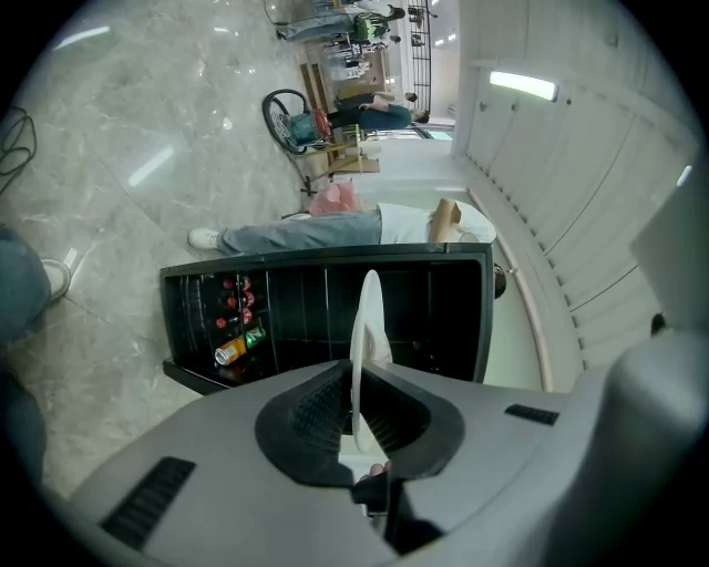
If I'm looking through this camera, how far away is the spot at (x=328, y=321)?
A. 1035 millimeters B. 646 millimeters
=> B.
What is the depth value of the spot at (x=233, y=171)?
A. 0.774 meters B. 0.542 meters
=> A.
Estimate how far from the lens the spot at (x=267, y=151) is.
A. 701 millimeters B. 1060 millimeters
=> B.
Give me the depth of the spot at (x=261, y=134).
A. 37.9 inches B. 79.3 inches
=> A.
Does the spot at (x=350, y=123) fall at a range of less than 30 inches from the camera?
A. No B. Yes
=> A.
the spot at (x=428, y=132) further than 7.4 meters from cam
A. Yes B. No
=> B.
